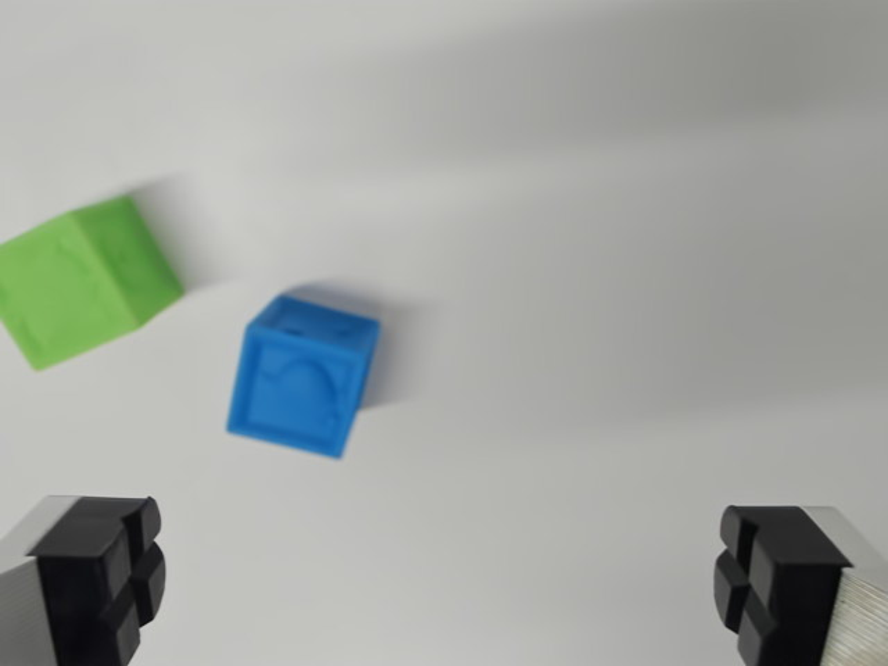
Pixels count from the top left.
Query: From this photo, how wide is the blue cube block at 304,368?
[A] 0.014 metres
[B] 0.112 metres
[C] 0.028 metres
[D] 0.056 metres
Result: D
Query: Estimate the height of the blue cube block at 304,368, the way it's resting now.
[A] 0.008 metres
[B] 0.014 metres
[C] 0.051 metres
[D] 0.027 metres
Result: C
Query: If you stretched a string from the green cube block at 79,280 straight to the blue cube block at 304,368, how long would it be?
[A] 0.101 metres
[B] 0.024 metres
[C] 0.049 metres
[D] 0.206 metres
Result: A
